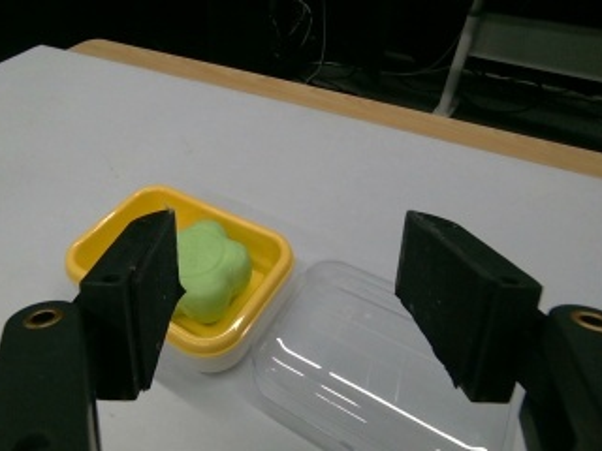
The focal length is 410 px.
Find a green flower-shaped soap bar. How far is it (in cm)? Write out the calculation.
Position in the image: (213, 258)
Edges: (214, 220), (214, 322)
Size in the image = 322 - 220 = 102 px
Actual size ~ 6.3 cm
Depth = focal length * actual size / size in the image = 410 * 6.3 / 102 = 25.3 cm
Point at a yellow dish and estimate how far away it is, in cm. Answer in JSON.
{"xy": [202, 341], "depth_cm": 21.1}
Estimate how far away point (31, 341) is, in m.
0.06
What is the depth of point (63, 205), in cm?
34.6
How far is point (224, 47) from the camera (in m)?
1.50
